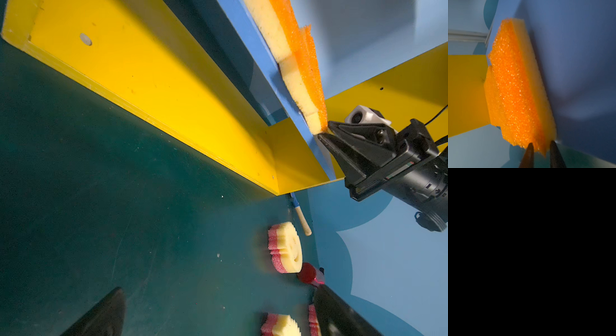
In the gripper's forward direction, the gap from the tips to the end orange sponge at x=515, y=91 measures 3.0cm.
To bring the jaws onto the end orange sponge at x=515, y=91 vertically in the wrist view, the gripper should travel 3.6cm up.
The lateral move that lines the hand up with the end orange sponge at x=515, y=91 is 2.3cm to the left.
